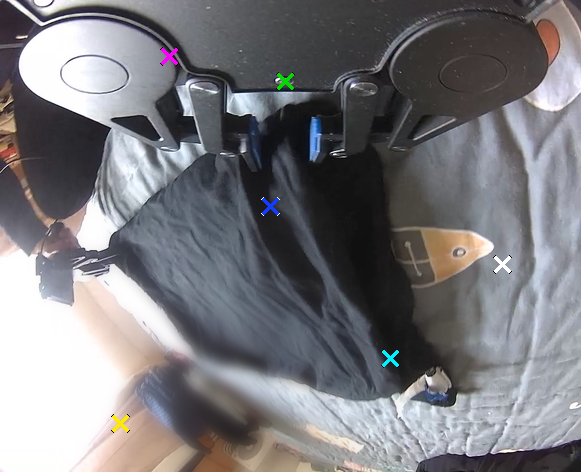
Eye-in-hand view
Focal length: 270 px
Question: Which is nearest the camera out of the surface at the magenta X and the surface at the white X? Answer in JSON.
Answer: {"answer": "surface at the magenta X"}

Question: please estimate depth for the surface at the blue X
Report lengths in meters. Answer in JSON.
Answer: {"answer_m": 0.163}

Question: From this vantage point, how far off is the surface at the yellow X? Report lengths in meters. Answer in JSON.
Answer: {"answer_m": 1.200}

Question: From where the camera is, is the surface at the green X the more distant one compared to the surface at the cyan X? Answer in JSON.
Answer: {"answer": false}

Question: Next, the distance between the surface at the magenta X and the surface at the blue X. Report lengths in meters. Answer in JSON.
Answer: {"answer_m": 0.120}

